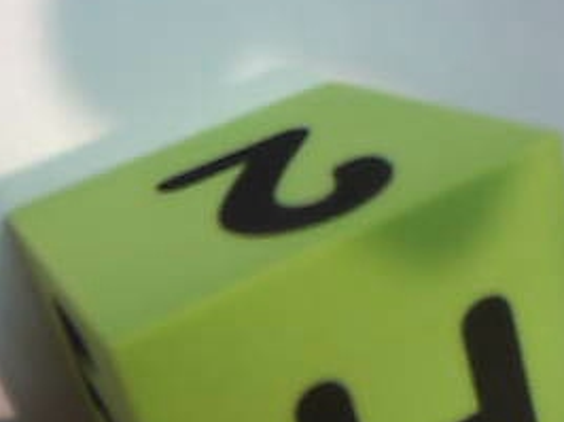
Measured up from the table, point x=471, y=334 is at 5.2 cm.
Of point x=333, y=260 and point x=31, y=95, point x=31, y=95 is lower.
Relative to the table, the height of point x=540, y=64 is 0.0 cm.
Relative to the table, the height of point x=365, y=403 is 5.2 cm.
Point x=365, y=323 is 5.2 cm above the table.
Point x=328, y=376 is 5.2 cm above the table.
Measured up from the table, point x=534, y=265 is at 5.2 cm.
